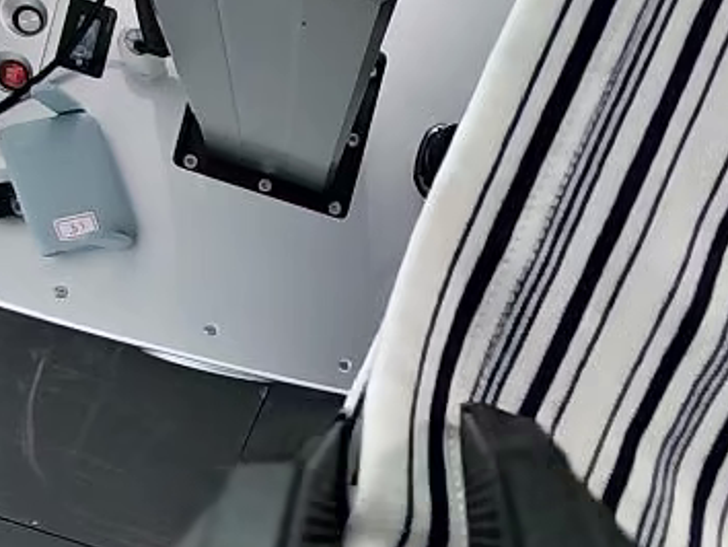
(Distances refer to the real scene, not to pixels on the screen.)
The spot at (659, 473) and the spot at (19, 149) are 583 mm apart.
The photo places the spot at (307, 5) at a depth of 263 mm.
In the comparison between the spot at (159, 426) and the spot at (696, 64), the closer to the camera is the spot at (696, 64).
Comparing how far the spot at (19, 149) and the spot at (659, 473) are from the camera, the farther is the spot at (19, 149).
The estimated depth of the spot at (652, 93) from the camera is 115 mm.
The camera sees the spot at (184, 336) at a depth of 584 mm.
